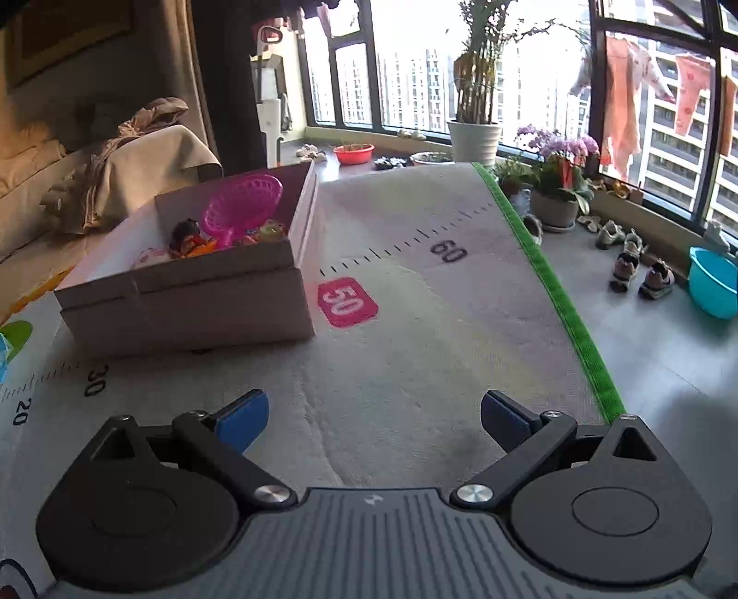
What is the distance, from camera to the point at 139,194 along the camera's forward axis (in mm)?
719

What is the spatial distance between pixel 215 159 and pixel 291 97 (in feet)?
11.307

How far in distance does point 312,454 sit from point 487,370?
0.330ft

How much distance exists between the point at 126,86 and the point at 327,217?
1.488 m

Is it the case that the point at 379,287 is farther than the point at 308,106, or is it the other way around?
the point at 308,106

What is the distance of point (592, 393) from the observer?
0.477ft

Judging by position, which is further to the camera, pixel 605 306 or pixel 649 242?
pixel 649 242

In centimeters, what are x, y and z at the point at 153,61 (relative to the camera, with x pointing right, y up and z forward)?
(-95.0, 107.9, 94.6)

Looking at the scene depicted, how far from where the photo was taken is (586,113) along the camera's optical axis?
1.390 m

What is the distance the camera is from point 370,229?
12.78 inches

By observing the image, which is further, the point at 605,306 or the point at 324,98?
the point at 324,98

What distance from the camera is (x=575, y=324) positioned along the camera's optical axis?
183mm

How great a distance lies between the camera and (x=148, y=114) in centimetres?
79.2

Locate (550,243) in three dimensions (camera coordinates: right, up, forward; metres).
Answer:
(0.802, 0.312, 1.403)

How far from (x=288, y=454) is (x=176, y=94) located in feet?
4.160

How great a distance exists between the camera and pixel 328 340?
20.9cm

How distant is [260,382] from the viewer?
18.6cm

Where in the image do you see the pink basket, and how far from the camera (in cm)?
(242, 205), 29.4 cm
